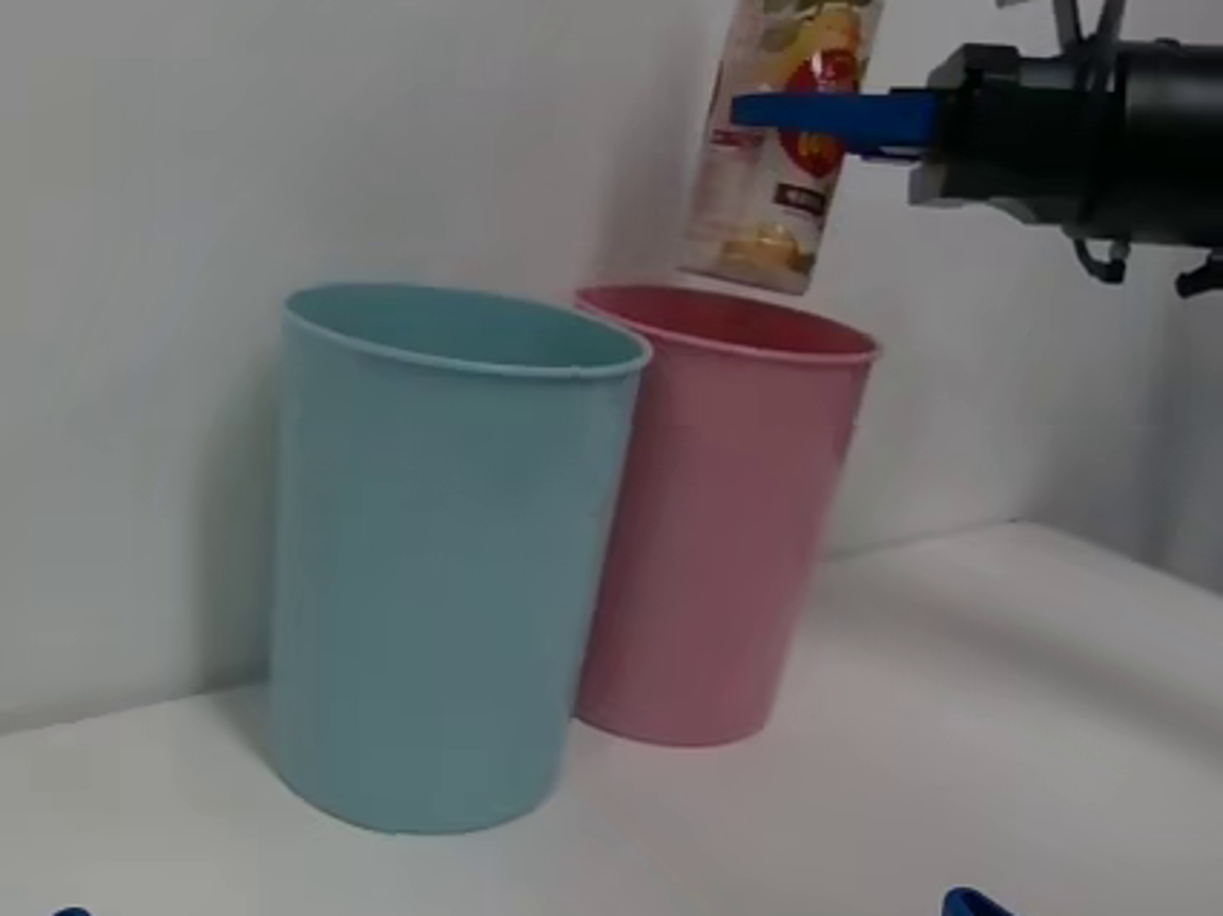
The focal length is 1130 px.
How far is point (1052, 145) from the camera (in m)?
0.421
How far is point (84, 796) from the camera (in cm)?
48.1
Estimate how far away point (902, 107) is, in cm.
44.6
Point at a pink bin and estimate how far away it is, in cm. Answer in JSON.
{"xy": [716, 524], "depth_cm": 52.8}
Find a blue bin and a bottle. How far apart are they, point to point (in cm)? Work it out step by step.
Blue bin: pixel (443, 552), depth ≈ 43.3 cm
Bottle: pixel (782, 81), depth ≈ 49.5 cm
Offset in the image plane ≈ 25.6 cm
Depth offset = 49.5 − 43.3 = 6.2 cm
Distance = √(offset in the image plane² + depth offset²) = √(25.6² + 6.2²) = 26.3 cm
